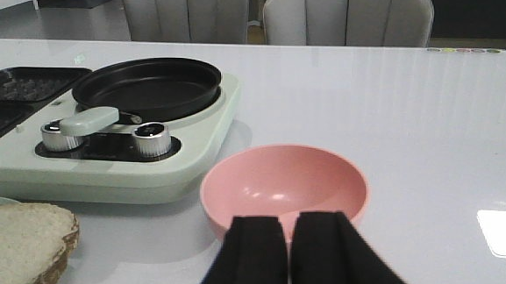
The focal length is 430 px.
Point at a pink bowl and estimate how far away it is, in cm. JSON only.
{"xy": [269, 181], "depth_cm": 39.4}
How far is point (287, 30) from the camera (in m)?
1.27
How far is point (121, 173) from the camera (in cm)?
36.1
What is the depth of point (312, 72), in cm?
74.9
